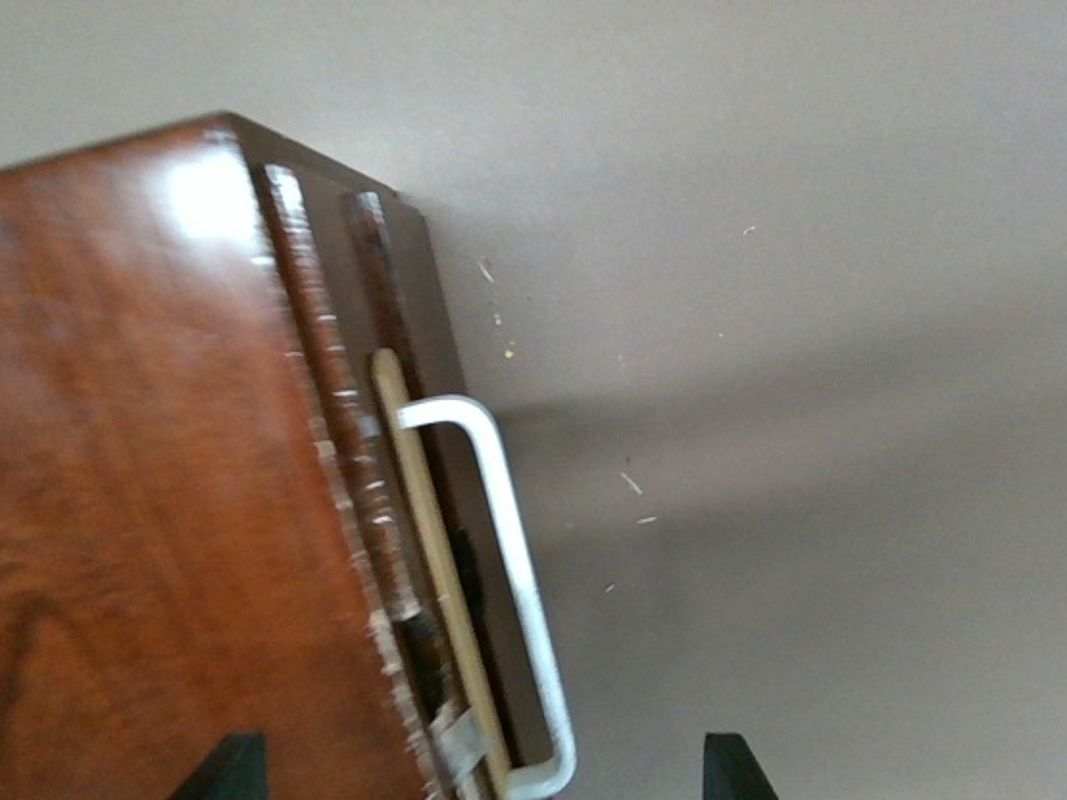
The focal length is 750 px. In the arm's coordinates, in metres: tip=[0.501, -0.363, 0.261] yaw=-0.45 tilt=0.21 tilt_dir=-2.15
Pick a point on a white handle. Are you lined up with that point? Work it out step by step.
White handle: at (533, 783)
Where the gripper would land: (510, 560)
Gap right in the picture ≈ 0.007 m
Gap up in the picture ≈ -0.088 m
Picture right, in the arm's axes = (cos(yaw), sin(yaw)) = (cos(-0.45), sin(-0.45)) = (0.900, -0.435)
Picture up, in the arm's axes = (-sin(yaw), cos(yaw)) = (0.435, 0.900)
Move = gap right × picture right + gap up × picture up = 0.007 × (0.900, -0.435) + (-0.088) × (0.435, 0.900) = (-0.032, -0.082) m
New position = tip + move = (0.501, -0.363) + (-0.032, -0.082) = (0.469, -0.445) m
Distance to move = √((-0.032)² + (-0.082)²) = 0.088 m
Lined up (within 0.02 m)? 0.088 ≥ 0.02, so no
